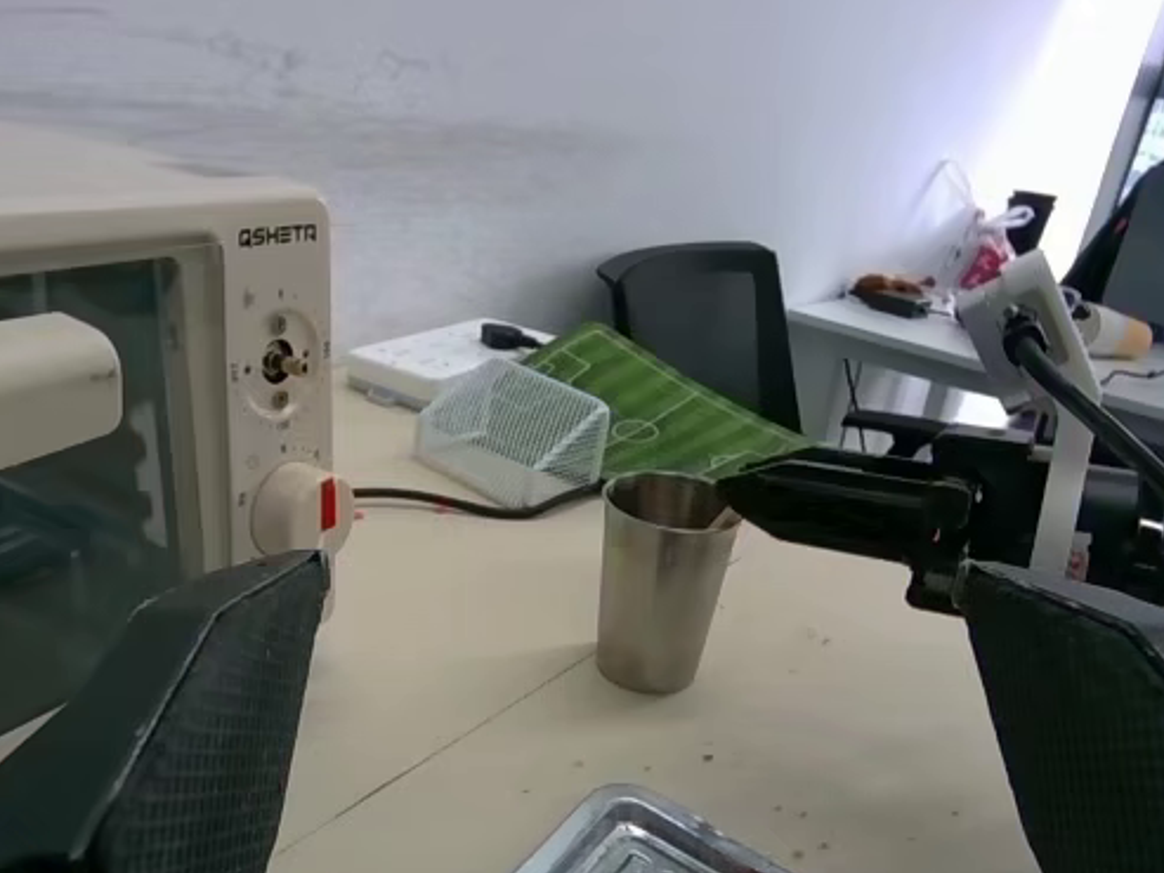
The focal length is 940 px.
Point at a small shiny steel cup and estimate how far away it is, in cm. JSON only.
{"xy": [666, 539], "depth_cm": 38.0}
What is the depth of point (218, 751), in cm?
7.1
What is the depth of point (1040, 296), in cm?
26.9
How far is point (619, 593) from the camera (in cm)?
40.3
